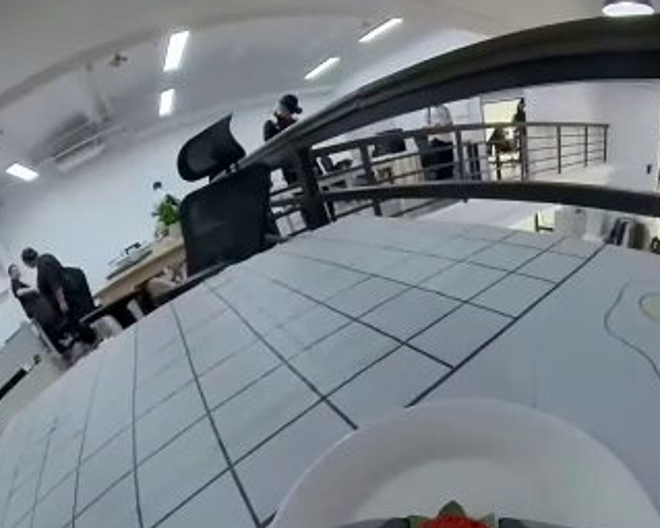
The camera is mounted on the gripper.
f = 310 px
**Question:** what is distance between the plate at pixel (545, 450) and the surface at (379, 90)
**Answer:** About 70.7 cm

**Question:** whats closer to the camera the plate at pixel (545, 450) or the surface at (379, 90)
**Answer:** The plate at pixel (545, 450)

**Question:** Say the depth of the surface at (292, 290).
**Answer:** About 39.7 cm

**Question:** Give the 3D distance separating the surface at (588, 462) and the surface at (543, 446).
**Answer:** About 2.1 cm

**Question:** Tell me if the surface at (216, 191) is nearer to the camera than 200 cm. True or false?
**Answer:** True

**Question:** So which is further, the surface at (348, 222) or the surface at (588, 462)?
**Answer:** The surface at (348, 222)

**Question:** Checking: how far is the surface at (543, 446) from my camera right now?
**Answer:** About 9.0 cm

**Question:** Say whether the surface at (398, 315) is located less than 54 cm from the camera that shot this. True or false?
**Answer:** True

